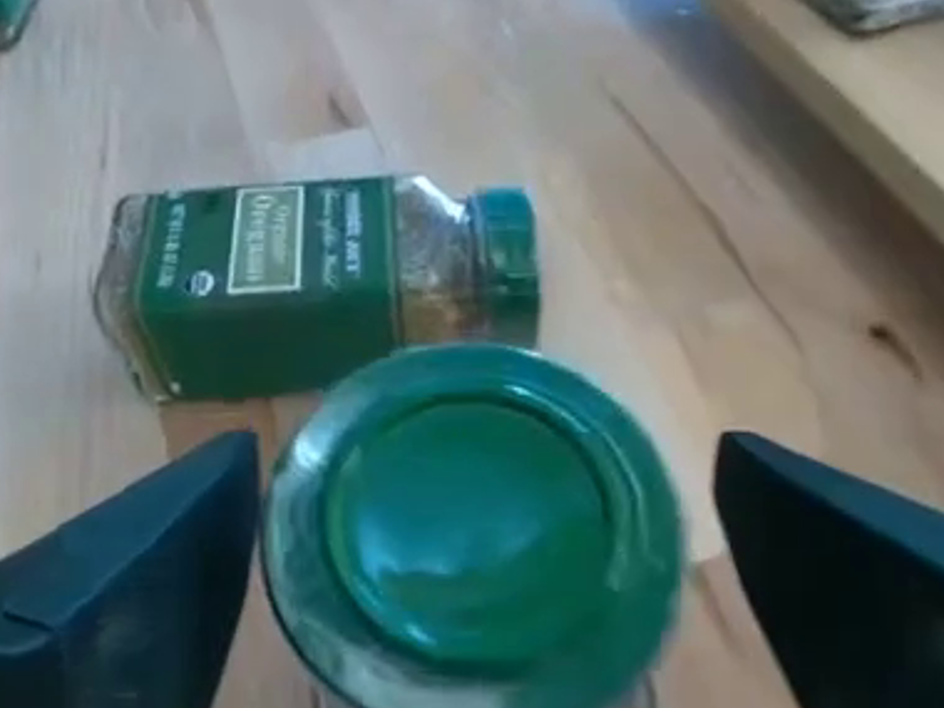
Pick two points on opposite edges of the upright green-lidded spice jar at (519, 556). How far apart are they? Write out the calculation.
Actual span: about 4.4 cm
Edges: (264, 556), (684, 556)
Span in the image = 684 - 264 = 420 px
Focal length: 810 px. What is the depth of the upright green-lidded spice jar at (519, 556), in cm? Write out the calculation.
Distance = focal length * actual span / span in the image = 810 * 4.4 / 420 = 8.5 cm
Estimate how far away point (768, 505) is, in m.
0.092
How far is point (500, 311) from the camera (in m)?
0.198
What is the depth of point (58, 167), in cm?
27.9
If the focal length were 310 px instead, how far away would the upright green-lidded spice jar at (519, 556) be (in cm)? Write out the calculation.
Distance = focal length * actual span / span in the image = 310 * 4.4 / 420 = 3.2 cm
